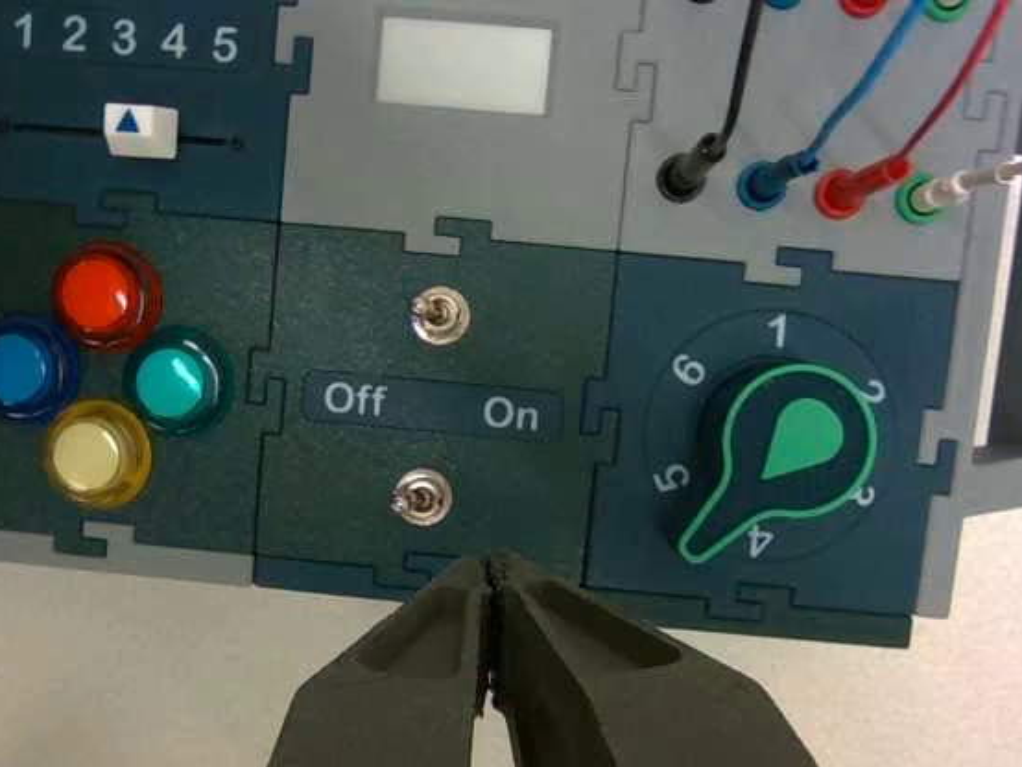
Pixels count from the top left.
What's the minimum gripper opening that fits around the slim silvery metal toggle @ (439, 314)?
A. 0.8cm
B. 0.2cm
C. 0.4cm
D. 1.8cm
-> D
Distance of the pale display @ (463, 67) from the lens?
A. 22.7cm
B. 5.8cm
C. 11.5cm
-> A
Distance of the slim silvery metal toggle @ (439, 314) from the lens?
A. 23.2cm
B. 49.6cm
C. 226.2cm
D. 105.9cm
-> A
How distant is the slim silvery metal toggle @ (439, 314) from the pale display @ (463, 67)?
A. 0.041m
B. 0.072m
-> B
